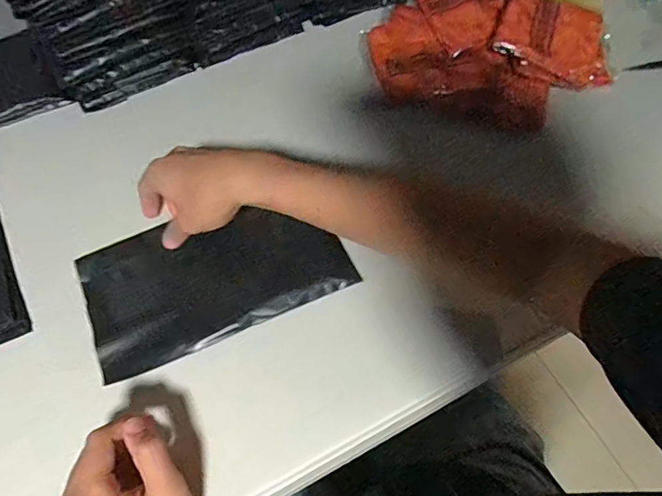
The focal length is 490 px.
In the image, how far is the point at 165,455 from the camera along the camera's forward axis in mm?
341

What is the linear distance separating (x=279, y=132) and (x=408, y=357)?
40.2 centimetres

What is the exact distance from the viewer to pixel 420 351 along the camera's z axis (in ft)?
1.455

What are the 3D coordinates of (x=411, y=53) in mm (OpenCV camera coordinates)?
(98, -234, 593)

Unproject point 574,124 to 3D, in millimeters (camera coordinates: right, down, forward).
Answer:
(288, -146, 572)

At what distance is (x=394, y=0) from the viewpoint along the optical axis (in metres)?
0.659

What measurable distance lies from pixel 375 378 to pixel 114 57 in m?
0.441

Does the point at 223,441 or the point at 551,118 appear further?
the point at 551,118

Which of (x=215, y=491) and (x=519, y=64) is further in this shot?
(x=519, y=64)

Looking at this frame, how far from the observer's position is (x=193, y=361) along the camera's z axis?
1.404ft

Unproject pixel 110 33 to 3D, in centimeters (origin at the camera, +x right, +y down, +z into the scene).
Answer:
(-23.1, -22.5, 52.8)

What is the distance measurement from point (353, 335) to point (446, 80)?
32.5 cm

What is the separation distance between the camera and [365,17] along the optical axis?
0.625 meters

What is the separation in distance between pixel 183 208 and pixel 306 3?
0.346 m

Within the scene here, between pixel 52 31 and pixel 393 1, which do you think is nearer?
pixel 52 31

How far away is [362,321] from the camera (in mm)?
454

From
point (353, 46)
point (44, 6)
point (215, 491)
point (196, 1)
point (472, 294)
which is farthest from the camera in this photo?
point (353, 46)

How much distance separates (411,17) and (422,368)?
1.526ft

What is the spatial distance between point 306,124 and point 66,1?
1.026 feet

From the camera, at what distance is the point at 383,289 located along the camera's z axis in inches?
17.95

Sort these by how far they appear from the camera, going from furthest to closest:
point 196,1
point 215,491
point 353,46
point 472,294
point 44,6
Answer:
point 353,46, point 196,1, point 44,6, point 472,294, point 215,491

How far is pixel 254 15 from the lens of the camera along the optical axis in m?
0.583

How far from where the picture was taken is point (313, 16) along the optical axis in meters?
0.632
